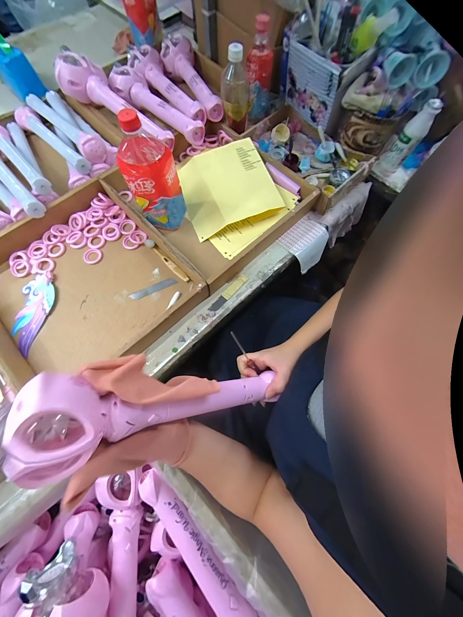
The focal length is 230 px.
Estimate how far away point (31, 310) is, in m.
0.456
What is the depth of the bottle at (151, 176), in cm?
44.5
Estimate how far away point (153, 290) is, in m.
0.486
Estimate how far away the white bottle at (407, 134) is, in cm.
56.0
